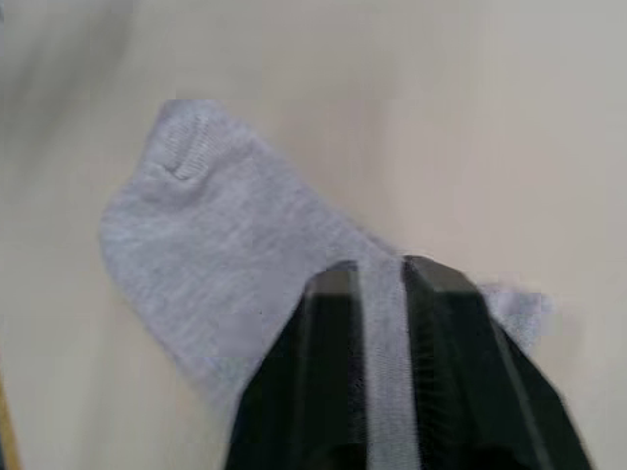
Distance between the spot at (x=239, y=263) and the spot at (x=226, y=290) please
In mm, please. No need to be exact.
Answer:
Just about 9 millimeters.
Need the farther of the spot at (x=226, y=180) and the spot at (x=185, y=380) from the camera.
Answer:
That would be the spot at (x=226, y=180).
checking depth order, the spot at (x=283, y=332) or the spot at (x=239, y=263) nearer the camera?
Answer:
Going with the spot at (x=283, y=332).
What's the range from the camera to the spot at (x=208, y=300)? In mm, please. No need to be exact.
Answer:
Roughly 161 millimeters from the viewpoint.
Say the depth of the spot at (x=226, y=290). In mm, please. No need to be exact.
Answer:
It's 161 millimeters away.
